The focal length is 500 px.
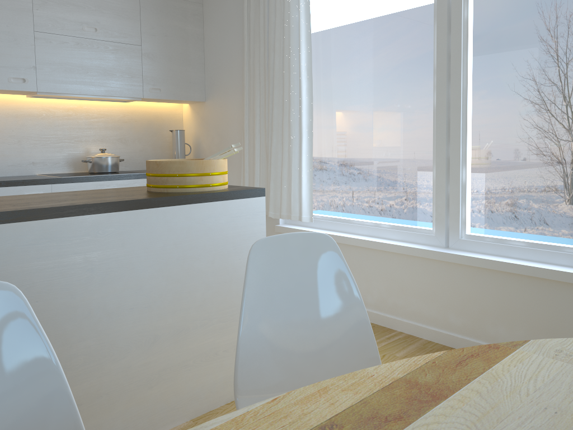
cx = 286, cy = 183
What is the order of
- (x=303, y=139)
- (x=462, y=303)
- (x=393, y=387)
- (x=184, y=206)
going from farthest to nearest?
(x=303, y=139) → (x=462, y=303) → (x=184, y=206) → (x=393, y=387)

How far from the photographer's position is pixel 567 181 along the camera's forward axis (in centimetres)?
239

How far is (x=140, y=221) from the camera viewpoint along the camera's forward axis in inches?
74.4

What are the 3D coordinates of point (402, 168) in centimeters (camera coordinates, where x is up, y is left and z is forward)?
(10, -72, 307)

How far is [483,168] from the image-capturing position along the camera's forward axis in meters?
2.69

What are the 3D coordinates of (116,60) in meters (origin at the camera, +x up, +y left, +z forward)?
(0.96, 1.32, 3.85)

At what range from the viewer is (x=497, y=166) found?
263 cm

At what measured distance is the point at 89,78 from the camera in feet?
12.2

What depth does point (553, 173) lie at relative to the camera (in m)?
2.43

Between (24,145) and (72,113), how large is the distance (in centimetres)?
45

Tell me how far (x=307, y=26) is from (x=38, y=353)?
2.91m

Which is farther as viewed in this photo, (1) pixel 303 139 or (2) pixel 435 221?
(1) pixel 303 139

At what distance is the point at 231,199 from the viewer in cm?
218

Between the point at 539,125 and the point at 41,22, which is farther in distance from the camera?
the point at 41,22

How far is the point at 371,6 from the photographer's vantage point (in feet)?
10.4

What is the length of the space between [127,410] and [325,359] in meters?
0.97

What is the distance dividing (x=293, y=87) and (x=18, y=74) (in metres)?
1.89

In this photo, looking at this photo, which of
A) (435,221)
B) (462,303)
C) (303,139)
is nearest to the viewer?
(462,303)

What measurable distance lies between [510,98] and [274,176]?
1680mm

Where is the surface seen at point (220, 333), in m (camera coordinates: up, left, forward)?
(-0.66, 0.29, 2.17)

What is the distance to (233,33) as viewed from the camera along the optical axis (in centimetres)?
407

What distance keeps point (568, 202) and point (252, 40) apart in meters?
2.46

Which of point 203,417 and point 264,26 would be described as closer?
point 203,417
